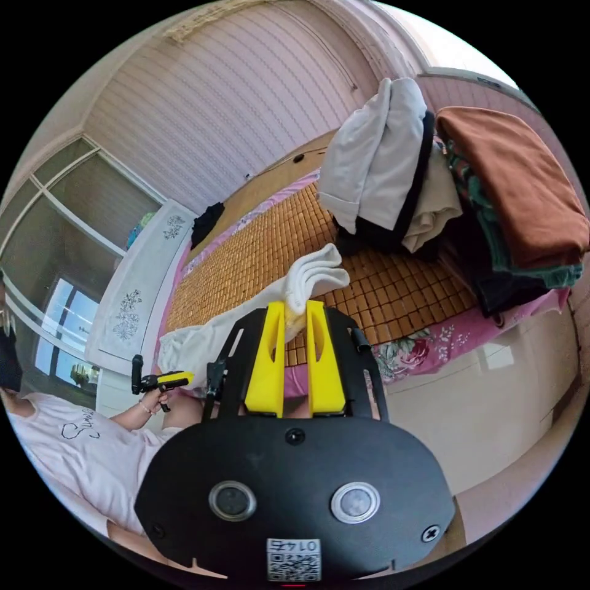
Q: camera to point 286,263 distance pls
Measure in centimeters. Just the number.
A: 62.2
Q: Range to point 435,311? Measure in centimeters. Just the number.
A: 30.5
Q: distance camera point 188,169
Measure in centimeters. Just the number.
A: 122.2
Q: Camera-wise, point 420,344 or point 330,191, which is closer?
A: point 420,344
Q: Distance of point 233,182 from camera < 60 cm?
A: No
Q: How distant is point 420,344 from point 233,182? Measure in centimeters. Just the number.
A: 193.3
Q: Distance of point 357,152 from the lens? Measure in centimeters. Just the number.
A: 27.6
